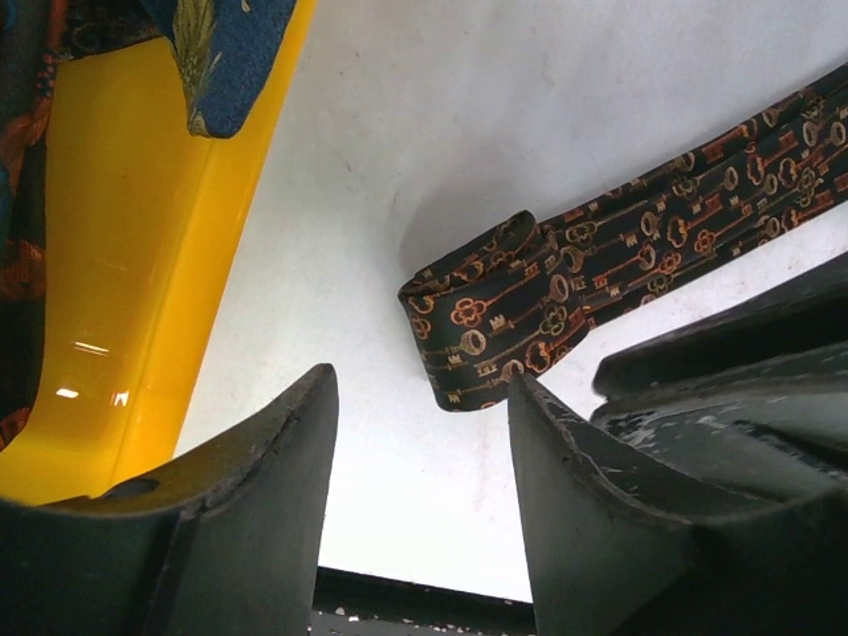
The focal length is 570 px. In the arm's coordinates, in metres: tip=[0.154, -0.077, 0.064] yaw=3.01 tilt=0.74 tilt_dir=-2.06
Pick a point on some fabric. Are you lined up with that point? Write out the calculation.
Fabric: at (506, 304)
Spot straight below the gripper: (366, 335)
Error right in the image ≈ 0.038 m
Error up in the image ≈ 0.015 m
Image right, in the arm's axes = (cos(yaw), sin(yaw)) = (cos(3.01), sin(3.01)) = (-0.991, 0.131)
Image up, in the arm's axes = (-sin(yaw), cos(yaw)) = (-0.131, -0.991)
Move = error right × image right + error up × image up = 0.038 × (-0.991, 0.131) + 0.015 × (-0.131, -0.991) = (-0.040, -0.010) m
Target = tip + move = (0.154, -0.077) + (-0.040, -0.010) = (0.114, -0.087) m
Distance to move = √((-0.040)² + (-0.010)²) = 0.041 m
Lined up (within 0.02 m)? 0.041 ≥ 0.02, so no
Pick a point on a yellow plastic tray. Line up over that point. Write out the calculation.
Yellow plastic tray: at (151, 186)
Spot straight below the gripper: (366, 335)
Error right in the image ≈ -0.066 m
Error up in the image ≈ 0.053 m
Image right, in the arm's axes = (cos(yaw), sin(yaw)) = (cos(3.01), sin(3.01)) = (-0.991, 0.131)
Image up, in the arm's axes = (-sin(yaw), cos(yaw)) = (-0.131, -0.991)
Move = error right × image right + error up × image up = -0.066 × (-0.991, 0.131) + 0.053 × (-0.131, -0.991) = (0.058, -0.061) m
Target = tip + move = (0.154, -0.077) + (0.058, -0.061) = (0.212, -0.138) m
Distance to move = √(0.058² + (-0.061)²) = 0.084 m
Lined up to begin with (within 0.02 m)? 0.084 ≥ 0.02, so no
